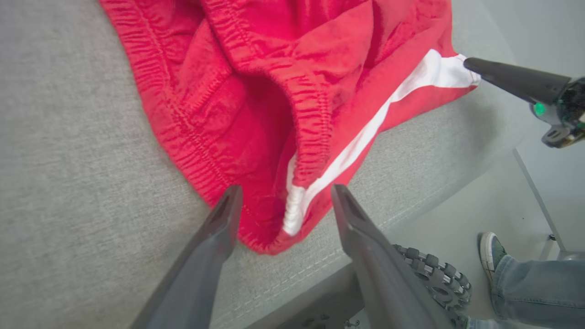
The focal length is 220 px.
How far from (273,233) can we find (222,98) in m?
0.08

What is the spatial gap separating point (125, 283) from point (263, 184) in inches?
3.15

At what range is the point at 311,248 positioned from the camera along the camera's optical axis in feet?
0.50

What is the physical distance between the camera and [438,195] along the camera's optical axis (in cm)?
21.8

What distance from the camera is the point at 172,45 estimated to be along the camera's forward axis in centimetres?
11.4

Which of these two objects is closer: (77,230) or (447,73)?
(77,230)

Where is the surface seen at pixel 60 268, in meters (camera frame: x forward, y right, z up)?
(0.090, -0.099, -0.041)

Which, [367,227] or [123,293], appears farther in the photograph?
[123,293]

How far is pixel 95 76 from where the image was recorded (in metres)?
0.11

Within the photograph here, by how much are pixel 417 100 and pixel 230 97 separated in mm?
150

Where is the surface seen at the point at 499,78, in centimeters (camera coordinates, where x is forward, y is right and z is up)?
(20.4, 19.7, 9.1)

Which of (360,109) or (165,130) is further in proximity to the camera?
(360,109)

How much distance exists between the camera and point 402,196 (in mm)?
196

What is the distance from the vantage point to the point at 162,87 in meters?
0.11

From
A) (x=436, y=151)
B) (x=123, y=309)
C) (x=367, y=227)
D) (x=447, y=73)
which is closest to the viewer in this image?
(x=367, y=227)

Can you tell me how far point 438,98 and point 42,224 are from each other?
27.9 centimetres

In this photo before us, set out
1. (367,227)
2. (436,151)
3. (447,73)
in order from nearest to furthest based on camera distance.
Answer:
(367,227) < (447,73) < (436,151)

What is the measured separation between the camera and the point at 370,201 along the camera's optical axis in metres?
0.18

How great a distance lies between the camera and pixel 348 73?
0.11m

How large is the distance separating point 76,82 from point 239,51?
0.08 metres

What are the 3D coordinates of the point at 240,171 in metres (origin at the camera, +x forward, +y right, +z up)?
(0.126, -0.029, 0.002)

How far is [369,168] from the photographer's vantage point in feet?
0.60
